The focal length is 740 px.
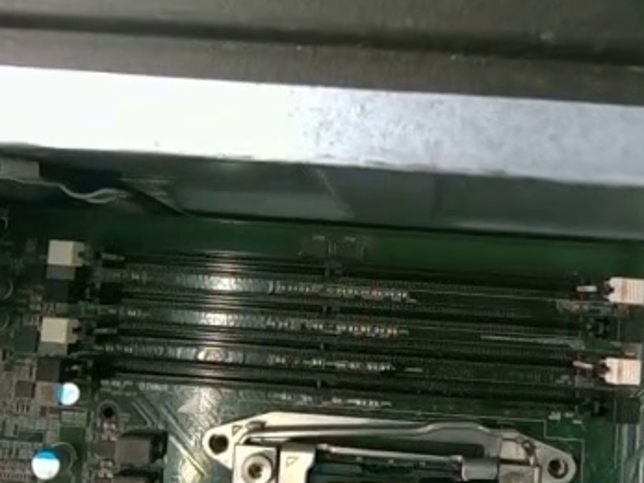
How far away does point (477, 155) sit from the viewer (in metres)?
0.059

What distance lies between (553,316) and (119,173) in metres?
0.120

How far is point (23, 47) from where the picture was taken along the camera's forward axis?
0.064 m

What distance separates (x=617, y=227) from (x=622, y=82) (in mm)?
133

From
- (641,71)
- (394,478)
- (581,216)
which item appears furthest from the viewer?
(394,478)

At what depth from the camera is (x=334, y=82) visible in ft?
0.199

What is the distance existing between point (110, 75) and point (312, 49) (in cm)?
1.7

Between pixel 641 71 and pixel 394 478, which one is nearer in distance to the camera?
pixel 641 71

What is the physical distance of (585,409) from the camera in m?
0.190

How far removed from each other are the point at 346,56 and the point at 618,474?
175 mm

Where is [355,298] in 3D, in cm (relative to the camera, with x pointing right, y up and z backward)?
(1.0, -1.6, -20.7)

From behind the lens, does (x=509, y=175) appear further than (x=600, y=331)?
No

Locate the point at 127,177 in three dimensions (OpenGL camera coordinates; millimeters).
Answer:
(-48, 16, -192)

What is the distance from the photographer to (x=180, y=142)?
0.062 meters

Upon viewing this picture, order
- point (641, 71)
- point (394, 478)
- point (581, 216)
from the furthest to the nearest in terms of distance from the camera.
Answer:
point (394, 478), point (581, 216), point (641, 71)

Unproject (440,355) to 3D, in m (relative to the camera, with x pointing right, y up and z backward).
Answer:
(0.033, -0.032, -0.202)

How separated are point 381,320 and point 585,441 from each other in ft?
0.215

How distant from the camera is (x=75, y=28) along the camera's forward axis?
0.208ft

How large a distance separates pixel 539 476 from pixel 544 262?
0.058m

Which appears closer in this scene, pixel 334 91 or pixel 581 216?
pixel 334 91

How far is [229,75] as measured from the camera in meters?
0.062

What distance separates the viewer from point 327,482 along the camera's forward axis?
199 millimetres

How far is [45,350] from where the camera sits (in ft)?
0.706
